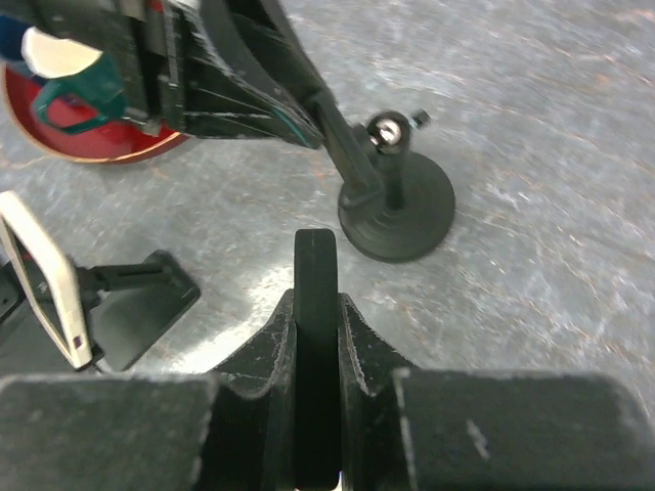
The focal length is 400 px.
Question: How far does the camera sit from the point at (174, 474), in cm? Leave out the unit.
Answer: 3.1

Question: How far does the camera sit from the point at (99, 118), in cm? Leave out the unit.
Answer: 42.1

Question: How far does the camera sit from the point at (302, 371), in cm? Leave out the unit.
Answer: 10.3

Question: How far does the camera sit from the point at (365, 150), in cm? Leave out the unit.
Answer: 21.8

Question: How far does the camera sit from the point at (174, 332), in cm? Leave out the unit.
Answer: 40.0

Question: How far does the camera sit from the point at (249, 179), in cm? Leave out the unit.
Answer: 42.9

